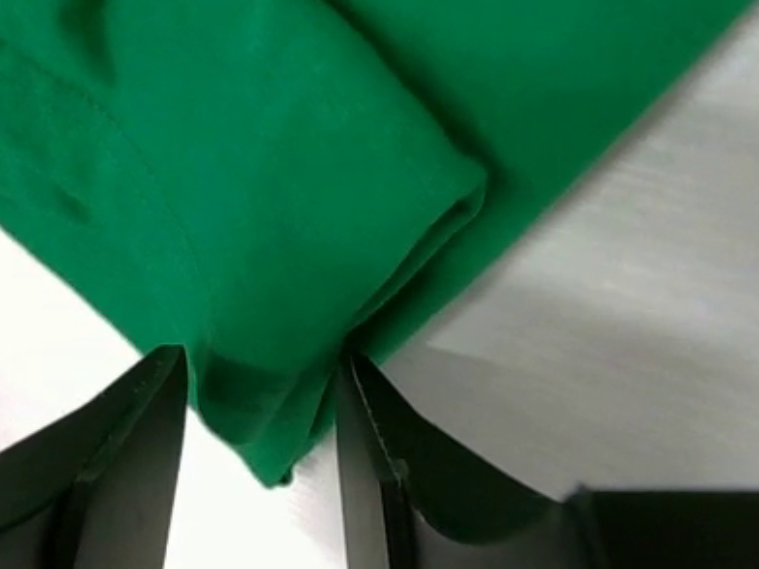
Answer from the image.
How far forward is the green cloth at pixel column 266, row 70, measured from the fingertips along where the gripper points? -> 29mm
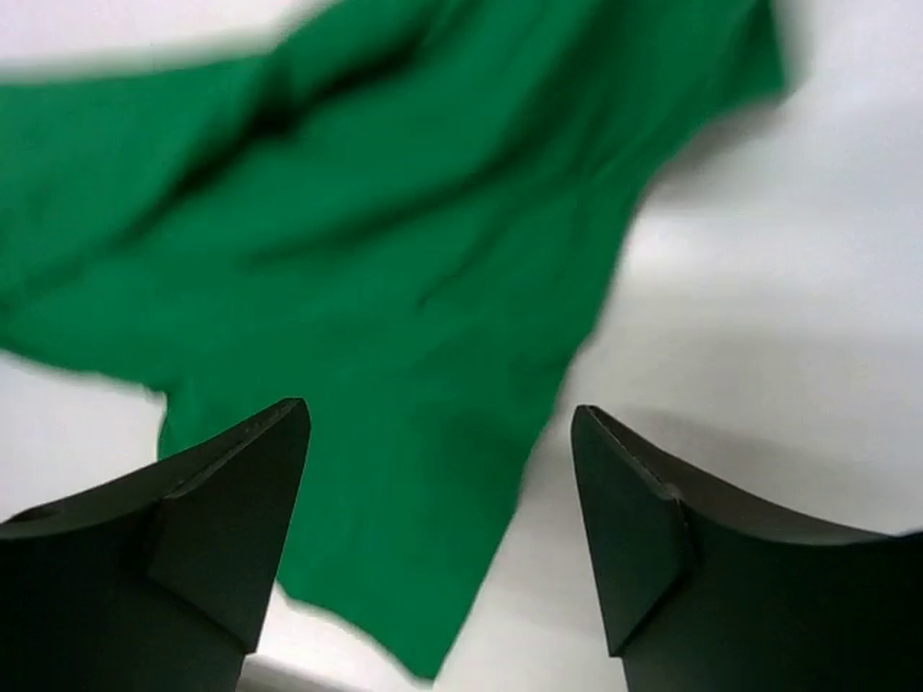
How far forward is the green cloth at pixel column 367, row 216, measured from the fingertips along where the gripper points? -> 93mm
